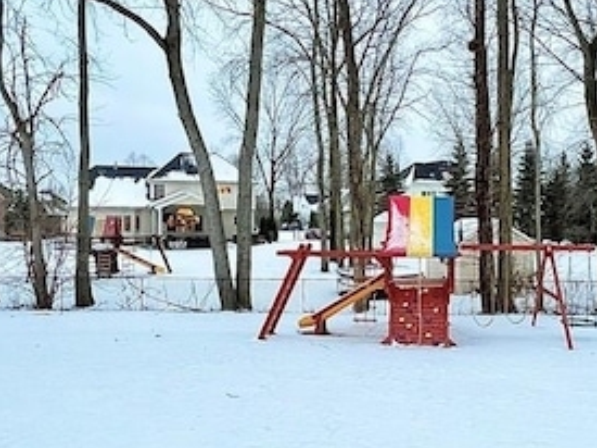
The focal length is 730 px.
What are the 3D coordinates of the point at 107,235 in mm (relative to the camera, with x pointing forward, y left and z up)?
(36167, 8778, -567)

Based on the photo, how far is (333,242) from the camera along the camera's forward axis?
25767 millimetres

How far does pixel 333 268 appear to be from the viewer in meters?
31.5

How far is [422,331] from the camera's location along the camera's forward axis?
31.2ft

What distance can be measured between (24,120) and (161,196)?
35588mm

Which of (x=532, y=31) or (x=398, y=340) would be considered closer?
(x=398, y=340)

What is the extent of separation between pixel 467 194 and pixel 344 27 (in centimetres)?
2214

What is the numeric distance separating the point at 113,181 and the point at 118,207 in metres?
5.80

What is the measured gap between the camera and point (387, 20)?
843 inches

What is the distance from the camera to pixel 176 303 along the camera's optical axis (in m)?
17.9

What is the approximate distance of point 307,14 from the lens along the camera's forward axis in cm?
2150

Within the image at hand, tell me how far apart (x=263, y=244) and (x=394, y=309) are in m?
34.7

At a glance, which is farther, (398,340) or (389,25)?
(389,25)

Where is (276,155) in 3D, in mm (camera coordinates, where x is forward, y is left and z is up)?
(36867, 949, 3393)

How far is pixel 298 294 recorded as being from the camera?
769 inches

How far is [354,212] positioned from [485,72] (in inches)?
278

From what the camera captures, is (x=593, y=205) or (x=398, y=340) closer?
(x=398, y=340)

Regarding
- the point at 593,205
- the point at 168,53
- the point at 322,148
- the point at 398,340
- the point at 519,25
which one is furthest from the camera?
the point at 593,205

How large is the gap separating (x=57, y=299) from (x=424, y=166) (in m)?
54.9

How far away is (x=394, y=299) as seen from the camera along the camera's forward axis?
992 cm

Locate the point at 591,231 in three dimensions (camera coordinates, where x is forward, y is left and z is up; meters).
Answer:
(34.84, -14.67, -0.39)

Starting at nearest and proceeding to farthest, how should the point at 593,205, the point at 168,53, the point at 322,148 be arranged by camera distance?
the point at 168,53
the point at 322,148
the point at 593,205

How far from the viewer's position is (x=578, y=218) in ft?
120
